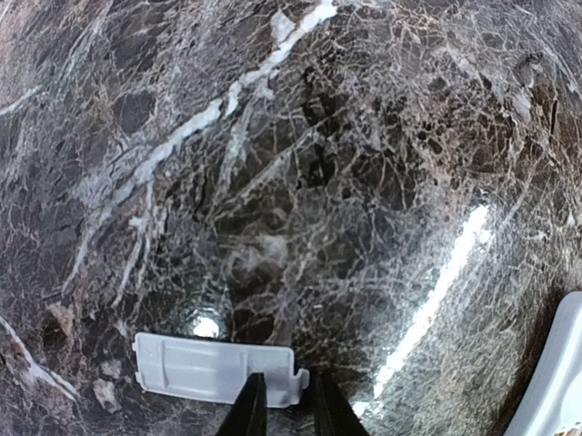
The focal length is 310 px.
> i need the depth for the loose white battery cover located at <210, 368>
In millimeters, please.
95
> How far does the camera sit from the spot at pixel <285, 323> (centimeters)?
9.6
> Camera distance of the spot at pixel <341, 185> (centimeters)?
9.5
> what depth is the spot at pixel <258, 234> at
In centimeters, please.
9.6
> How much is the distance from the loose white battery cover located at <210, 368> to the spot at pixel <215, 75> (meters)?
0.098
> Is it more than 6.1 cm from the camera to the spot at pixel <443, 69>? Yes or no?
yes
